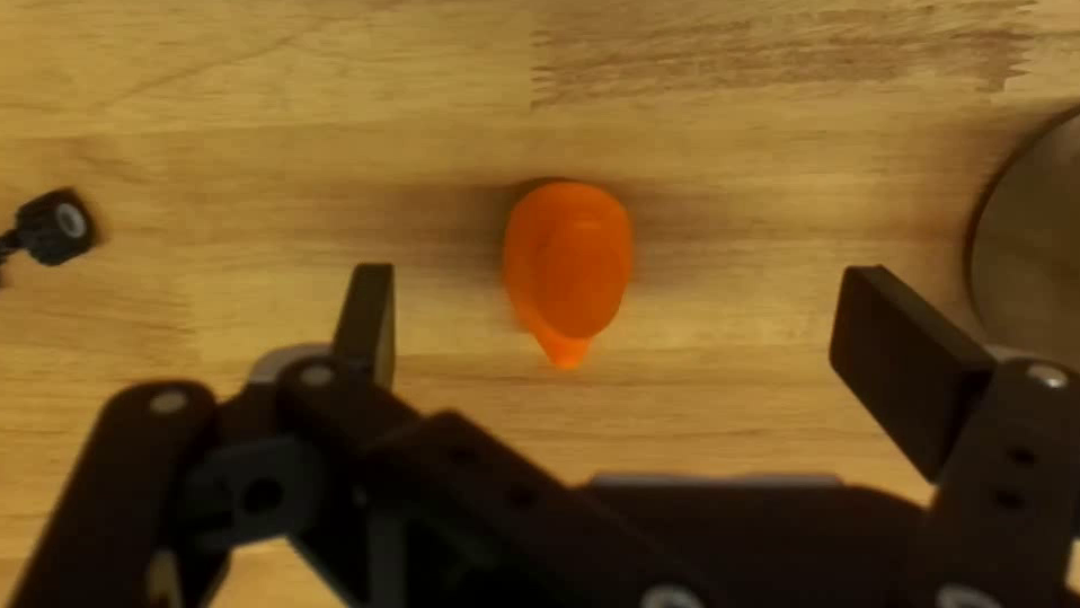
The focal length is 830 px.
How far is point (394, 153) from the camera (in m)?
0.245
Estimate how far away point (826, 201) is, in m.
0.243
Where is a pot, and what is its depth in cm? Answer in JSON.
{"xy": [1047, 237], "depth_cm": 21.2}
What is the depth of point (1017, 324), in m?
0.223
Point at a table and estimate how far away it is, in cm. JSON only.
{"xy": [412, 67], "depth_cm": 23.7}
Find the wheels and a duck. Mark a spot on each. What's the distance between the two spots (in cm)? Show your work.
Wheels: at (3, 247), depth ≈ 25.0 cm
Duck: at (568, 258), depth ≈ 22.5 cm
Offset across the image ≈ 16.7 cm
Depth offset = 25.0 - 22.5 = 2.5 cm
Total distance = sqrt(offset across the image^2 + depth offset^2) = sqrt(16.7^2 + 2.5^2) = 16.9 cm
